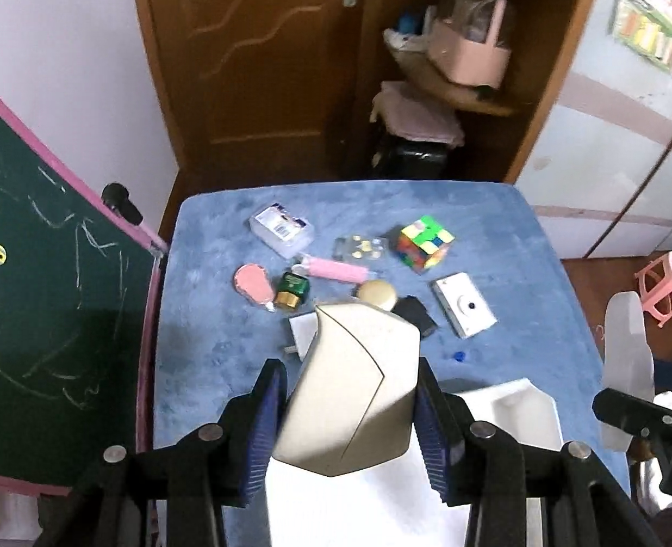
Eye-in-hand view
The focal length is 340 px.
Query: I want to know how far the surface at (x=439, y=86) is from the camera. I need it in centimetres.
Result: 77.3 cm from the camera.
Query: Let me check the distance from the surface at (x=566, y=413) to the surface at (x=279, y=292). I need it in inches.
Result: About 17.1 in.
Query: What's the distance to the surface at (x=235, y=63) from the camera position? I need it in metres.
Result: 1.080 m or so.
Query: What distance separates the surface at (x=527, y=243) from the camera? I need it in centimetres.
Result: 52.0 cm, roughly.
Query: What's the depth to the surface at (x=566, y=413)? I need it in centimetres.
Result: Maybe 35.8 cm.
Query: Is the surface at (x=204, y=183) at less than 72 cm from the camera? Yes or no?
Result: no
